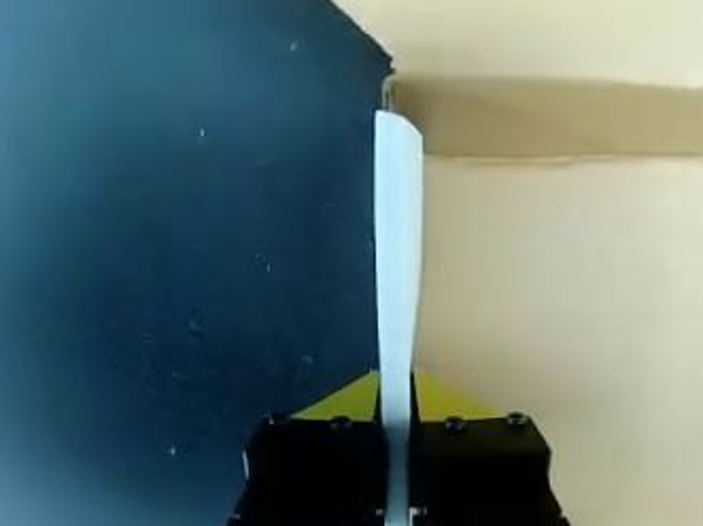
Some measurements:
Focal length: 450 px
The camera is separated from the tray floor @ 655,353 by 0.104 metres.
The segment joining the spot at pixel 323,376 and the tray floor @ 655,353 has a length of 0.095 metres.
Between the spot at pixel 323,376 and the spot at pixel 536,79, the one lying at greater depth is the spot at pixel 323,376.
In the depth comparison of the spot at pixel 22,187 and the spot at pixel 396,136, the closer one is the spot at pixel 396,136.
The camera sees the spot at pixel 32,378 at a depth of 0.154 metres.
The distance from the camera to the spot at pixel 64,393 is 0.149 metres.
The depth of the spot at pixel 66,172 is 0.144 metres.
